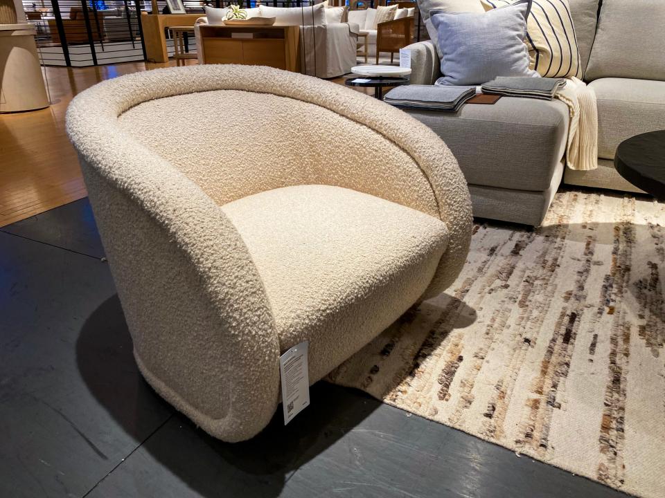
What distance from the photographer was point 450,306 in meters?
1.41

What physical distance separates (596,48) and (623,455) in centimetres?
240

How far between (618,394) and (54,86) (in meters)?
4.48

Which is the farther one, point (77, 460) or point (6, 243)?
point (6, 243)

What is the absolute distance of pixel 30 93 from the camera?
12.6 ft

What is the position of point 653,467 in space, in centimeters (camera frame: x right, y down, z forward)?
(59, 40, 91)

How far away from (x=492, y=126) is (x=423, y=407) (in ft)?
3.70

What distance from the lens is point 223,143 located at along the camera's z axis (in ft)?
3.82

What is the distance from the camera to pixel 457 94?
1.84m

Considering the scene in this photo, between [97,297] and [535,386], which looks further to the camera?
[97,297]

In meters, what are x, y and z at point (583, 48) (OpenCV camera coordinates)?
(1.35, -1.08, 2.67)

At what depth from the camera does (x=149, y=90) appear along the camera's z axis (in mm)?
1072

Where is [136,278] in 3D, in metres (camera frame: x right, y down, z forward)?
(-0.35, 0.05, 0.88)

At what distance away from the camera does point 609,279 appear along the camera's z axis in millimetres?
1541

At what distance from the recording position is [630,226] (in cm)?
191

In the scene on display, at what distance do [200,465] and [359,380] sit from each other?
380 mm

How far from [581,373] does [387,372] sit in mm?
444

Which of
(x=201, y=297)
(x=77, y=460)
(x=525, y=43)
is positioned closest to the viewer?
(x=201, y=297)

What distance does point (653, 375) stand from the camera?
3.70ft

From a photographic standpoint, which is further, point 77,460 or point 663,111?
point 663,111

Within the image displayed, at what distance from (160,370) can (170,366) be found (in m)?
0.07

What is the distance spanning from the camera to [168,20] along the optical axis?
2.71 metres

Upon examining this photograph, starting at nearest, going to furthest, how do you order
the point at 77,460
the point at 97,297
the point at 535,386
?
the point at 77,460 < the point at 535,386 < the point at 97,297
